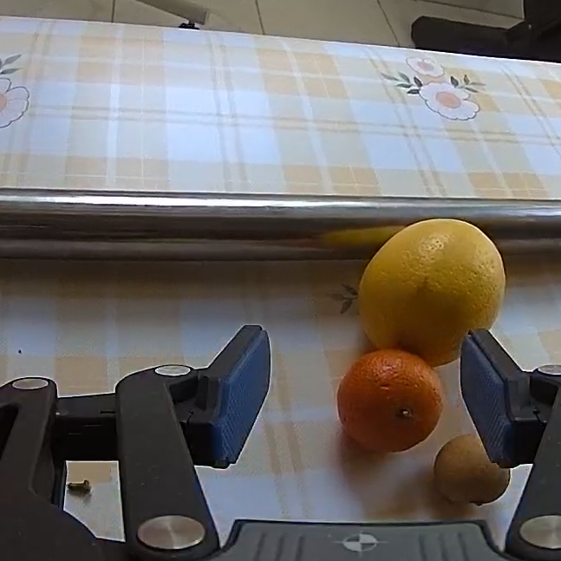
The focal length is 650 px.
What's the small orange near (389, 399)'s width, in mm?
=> 38
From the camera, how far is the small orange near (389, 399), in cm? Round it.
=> 21
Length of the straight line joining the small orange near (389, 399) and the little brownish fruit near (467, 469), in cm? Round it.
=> 4
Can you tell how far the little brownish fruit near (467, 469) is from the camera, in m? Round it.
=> 0.21
